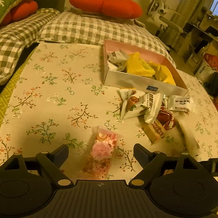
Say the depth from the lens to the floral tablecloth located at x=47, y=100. ~220 millimeters
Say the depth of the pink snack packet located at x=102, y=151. ~169 millimeters
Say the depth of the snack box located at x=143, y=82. ~289 millimeters
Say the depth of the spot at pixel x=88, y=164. ~154 millimeters
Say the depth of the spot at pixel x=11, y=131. ~159 millimeters
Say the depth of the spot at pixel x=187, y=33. ~1596 millimeters
